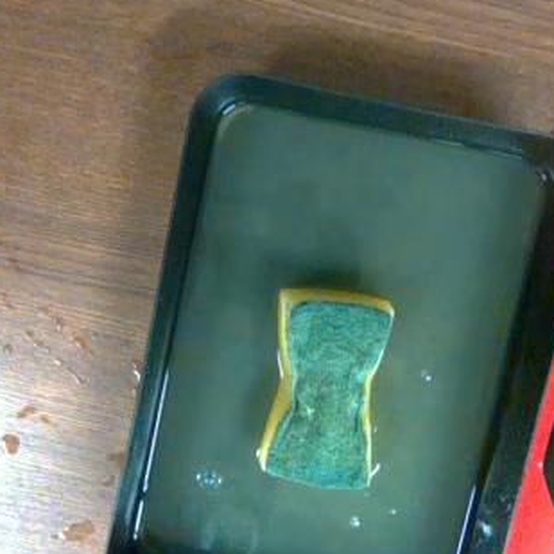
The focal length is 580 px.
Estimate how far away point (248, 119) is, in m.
0.30
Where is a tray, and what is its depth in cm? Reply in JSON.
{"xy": [409, 205], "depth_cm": 30.4}
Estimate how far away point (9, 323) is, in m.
0.32
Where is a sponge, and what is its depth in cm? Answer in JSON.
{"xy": [332, 321], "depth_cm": 28.3}
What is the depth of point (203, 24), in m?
0.31
